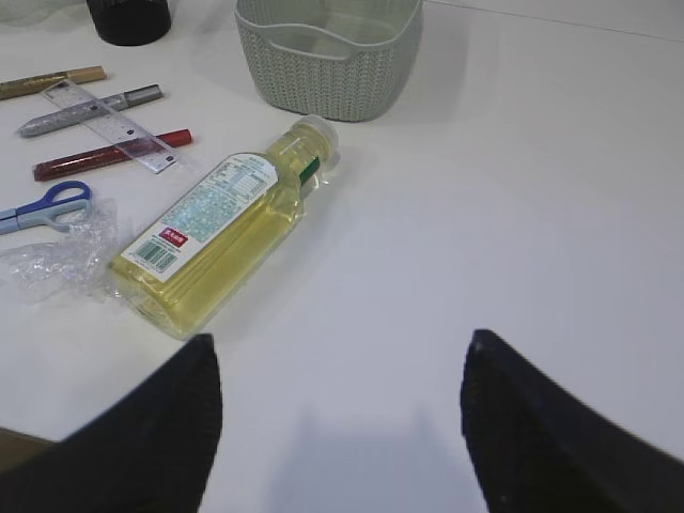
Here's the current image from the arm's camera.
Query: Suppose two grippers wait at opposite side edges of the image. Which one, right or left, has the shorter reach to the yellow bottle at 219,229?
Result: left
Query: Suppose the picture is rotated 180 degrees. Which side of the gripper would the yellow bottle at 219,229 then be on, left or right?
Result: right
